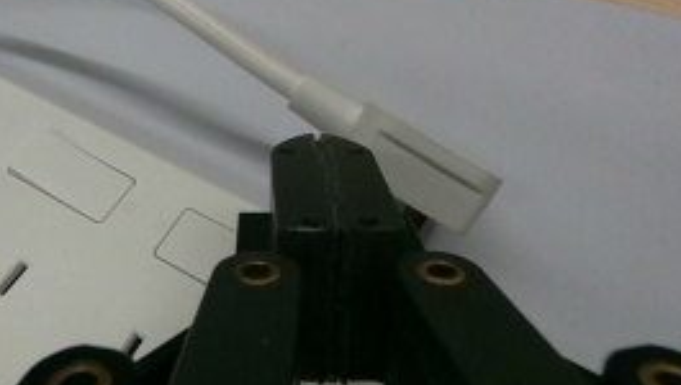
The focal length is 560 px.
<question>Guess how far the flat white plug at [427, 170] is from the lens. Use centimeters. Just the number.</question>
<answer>13.0</answer>
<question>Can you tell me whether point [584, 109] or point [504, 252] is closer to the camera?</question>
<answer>point [504, 252]</answer>
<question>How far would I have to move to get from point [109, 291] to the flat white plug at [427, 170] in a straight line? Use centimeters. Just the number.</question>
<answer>7.4</answer>
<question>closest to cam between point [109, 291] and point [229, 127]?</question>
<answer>point [109, 291]</answer>
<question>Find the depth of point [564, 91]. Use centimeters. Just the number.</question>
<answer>19.4</answer>
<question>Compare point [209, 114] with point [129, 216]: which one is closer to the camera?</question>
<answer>point [129, 216]</answer>
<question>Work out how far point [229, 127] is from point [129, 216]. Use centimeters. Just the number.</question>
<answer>5.6</answer>
